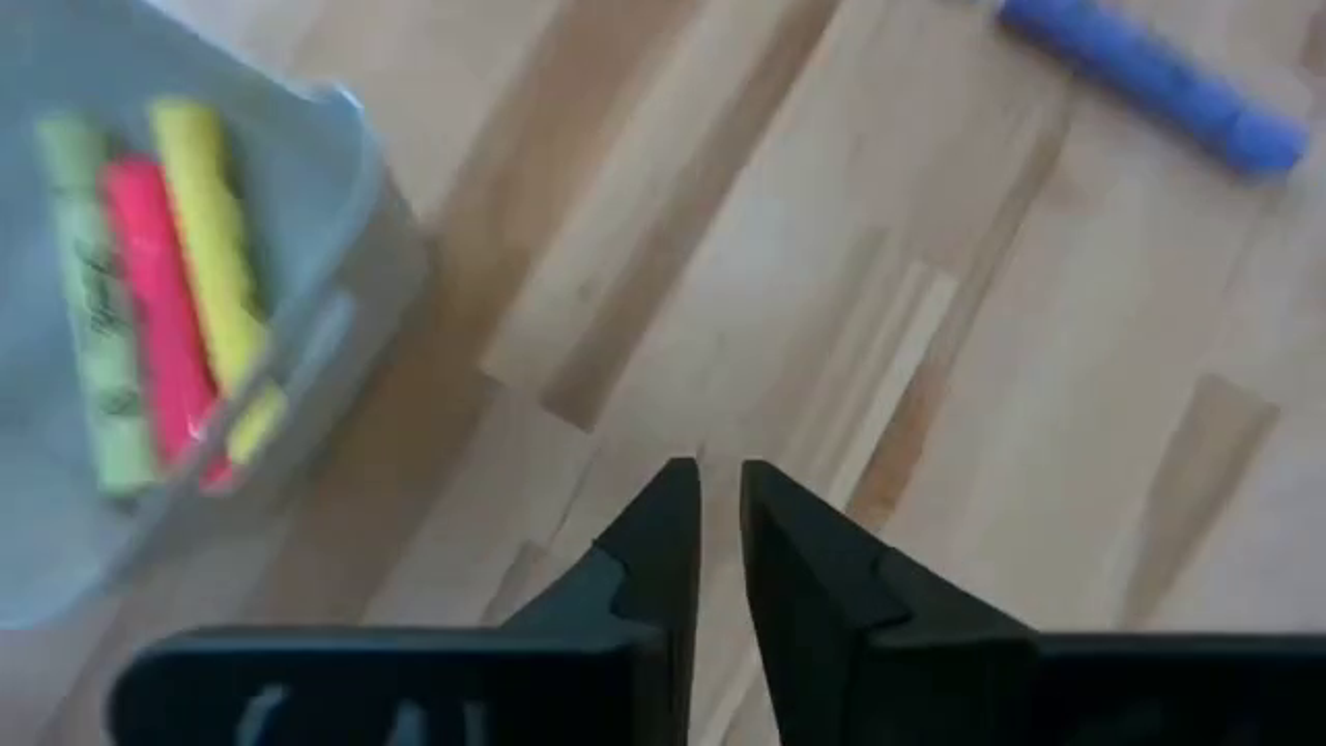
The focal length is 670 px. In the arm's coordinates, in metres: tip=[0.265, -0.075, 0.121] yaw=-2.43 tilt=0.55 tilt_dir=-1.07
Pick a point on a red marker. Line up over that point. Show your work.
Red marker: at (181, 386)
Spot straight below the gripper: (656, 501)
Gap right in the image ~ -0.144 m
Gap up in the image ~ 0.035 m
Image right, in the arm's axes = (cos(yaw), sin(yaw)) = (cos(-2.43), sin(-2.43)) = (-0.757, -0.653)
Image up, in the arm's axes = (-sin(yaw), cos(yaw)) = (0.653, -0.757)
Move = gap right * image right + gap up * image up = -0.144 * (-0.757, -0.653) + 0.035 * (0.653, -0.757) = (0.132, 0.068) m
Goal = tip + move = (0.265, -0.075) + (0.132, 0.068) = (0.397, -0.007) m
Length of the move = sqrt(0.132**2 + 0.068**2) = 0.148 m
Lined up already (within 0.02 m)? 0.148 >= 0.02, so no
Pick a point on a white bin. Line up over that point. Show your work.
White bin: at (98, 54)
Spot straight below the gripper: (656, 501)
Gap right in the image ~ -0.188 m
Gap up in the image ~ 0.148 m
Image right, in the arm's axes = (cos(yaw), sin(yaw)) = (cos(-2.43), sin(-2.43)) = (-0.757, -0.653)
Image up, in the arm's axes = (-sin(yaw), cos(yaw)) = (0.653, -0.757)
Move = gap right * image right + gap up * image up = -0.188 * (-0.757, -0.653) + 0.148 * (0.653, -0.757) = (0.239, 0.011) m
Goal = tip + move = (0.265, -0.075) + (0.239, 0.011) = (0.504, -0.064) m
Length of the move = sqrt(0.239**2 + 0.011**2) = 0.239 m
Lined up already (within 0.02 m)? 0.239 >= 0.02, so no
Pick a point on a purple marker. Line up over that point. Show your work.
Purple marker: at (1080, 30)
Spot straight below the gripper: (656, 501)
Gap right in the image ~ 0.151 m
Gap up in the image ~ 0.166 m
Image right, in the arm's axes = (cos(yaw), sin(yaw)) = (cos(-2.43), sin(-2.43)) = (-0.757, -0.653)
Image up, in the arm's axes = (-sin(yaw), cos(yaw)) = (0.653, -0.757)
Move = gap right * image right + gap up * image up = 0.151 * (-0.757, -0.653) + 0.166 * (0.653, -0.757) = (-0.006, -0.224) m
Goal = tip + move = (0.265, -0.075) + (-0.006, -0.224) = (0.259, -0.299) m
Length of the move = sqrt((-0.006)**2 + (-0.224)**2) = 0.224 m
Lined up already (within 0.02 m)? 0.224 >= 0.02, so no
